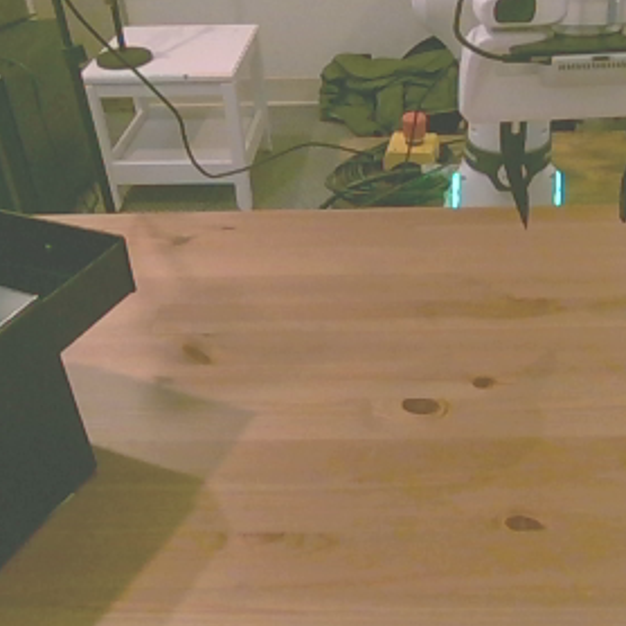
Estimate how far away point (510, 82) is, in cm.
69.8
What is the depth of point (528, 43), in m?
0.674
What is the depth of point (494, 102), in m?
0.705
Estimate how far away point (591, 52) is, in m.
0.689
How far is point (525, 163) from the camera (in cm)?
73.6
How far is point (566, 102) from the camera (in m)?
0.704
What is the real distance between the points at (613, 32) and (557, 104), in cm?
6.9
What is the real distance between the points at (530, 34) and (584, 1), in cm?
4.7
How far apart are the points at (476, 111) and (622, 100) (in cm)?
11.6
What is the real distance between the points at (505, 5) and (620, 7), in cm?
8.4
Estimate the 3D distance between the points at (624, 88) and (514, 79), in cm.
8.8
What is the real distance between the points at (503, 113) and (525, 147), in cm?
3.8
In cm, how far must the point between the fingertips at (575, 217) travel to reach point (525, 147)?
8.4
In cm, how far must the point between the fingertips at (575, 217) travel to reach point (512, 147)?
9.1
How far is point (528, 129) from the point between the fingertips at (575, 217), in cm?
9.7
